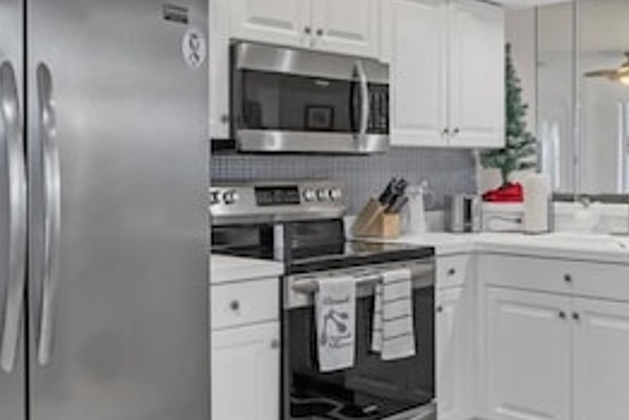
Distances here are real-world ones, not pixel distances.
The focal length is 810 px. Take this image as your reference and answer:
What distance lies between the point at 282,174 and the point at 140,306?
4.13 ft

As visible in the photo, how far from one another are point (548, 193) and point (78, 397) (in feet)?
7.77

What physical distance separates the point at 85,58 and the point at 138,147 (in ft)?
0.87

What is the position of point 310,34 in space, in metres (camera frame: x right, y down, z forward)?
(0.00, -0.69, 3.26)

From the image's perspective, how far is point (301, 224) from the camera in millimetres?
3535

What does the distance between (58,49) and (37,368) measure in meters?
0.80

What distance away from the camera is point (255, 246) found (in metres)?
3.36

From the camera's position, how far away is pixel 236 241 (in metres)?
3.32

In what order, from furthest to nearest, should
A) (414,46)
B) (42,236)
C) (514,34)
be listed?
(514,34), (414,46), (42,236)

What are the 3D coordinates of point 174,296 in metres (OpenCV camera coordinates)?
(-0.38, 0.24, 2.44)

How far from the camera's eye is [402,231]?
3.86 m

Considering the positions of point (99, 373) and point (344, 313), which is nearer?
point (99, 373)

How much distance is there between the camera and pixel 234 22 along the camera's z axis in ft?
9.94

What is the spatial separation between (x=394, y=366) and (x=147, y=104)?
1467 mm

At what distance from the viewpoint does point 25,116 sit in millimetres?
2157

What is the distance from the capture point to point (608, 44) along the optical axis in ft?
13.9

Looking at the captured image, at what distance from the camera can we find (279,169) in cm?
351

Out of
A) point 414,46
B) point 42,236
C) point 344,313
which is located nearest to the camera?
point 42,236

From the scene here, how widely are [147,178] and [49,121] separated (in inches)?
12.1

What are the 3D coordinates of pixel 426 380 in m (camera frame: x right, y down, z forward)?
(0.47, 0.70, 3.37)

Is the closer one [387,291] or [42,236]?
[42,236]

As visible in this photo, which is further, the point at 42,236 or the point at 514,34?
the point at 514,34

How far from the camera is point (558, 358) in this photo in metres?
3.28
